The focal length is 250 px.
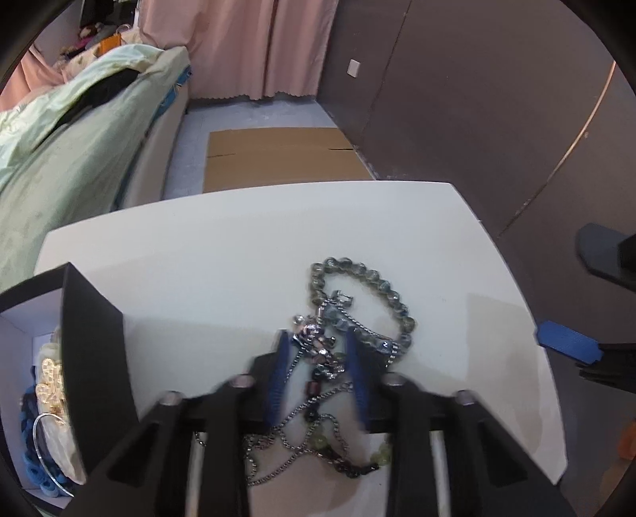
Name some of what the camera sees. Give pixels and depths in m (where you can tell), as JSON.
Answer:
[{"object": "grey bead bracelet", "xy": [369, 278]}, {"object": "dark multicolour bead bracelet", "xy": [318, 382]}, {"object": "black box", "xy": [86, 358]}, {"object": "dark wall", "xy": [477, 100], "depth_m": 0.423}, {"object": "silver chain", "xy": [307, 442]}, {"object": "green cover", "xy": [67, 159]}]

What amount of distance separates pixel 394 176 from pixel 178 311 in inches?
36.11

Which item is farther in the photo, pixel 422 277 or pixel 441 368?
pixel 422 277

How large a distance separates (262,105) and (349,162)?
76.8 cm

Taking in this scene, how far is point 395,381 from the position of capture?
3.04 inches

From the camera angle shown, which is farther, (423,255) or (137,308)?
(423,255)

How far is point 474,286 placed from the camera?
175 mm

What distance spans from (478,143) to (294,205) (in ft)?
2.002

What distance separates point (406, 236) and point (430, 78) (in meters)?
0.746

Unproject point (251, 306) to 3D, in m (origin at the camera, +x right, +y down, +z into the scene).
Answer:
(-0.039, 0.020, 0.137)

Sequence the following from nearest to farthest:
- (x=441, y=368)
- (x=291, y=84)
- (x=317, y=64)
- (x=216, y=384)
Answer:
(x=216, y=384), (x=441, y=368), (x=317, y=64), (x=291, y=84)

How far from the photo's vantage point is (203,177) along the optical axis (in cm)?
82.1

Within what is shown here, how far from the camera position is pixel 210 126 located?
1029mm

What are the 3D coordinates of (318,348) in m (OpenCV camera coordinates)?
(0.000, 0.040, 0.127)

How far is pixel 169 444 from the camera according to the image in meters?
0.044

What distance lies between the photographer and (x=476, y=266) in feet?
0.615

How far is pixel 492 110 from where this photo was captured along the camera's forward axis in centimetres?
39.7

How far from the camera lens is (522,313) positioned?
0.558ft
